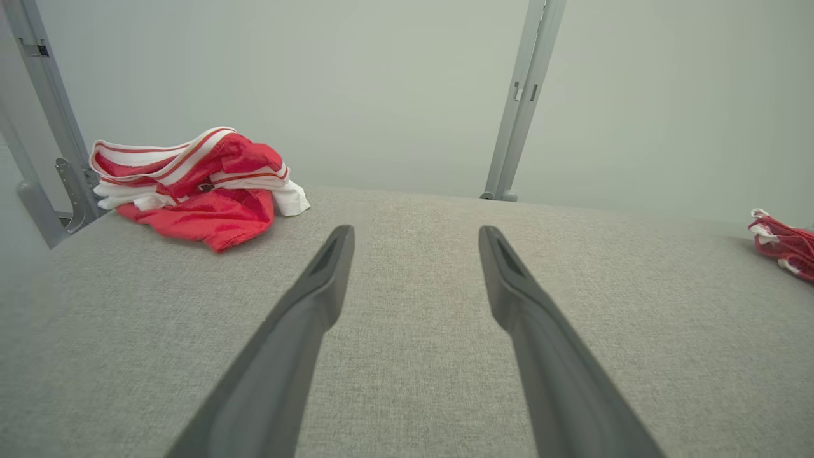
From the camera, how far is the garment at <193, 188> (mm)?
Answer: 307 millimetres
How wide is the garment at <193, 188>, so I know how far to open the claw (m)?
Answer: 0.095 metres
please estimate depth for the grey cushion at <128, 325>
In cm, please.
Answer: 21.1 centimetres
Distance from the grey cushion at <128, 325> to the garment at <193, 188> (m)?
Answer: 0.144 metres
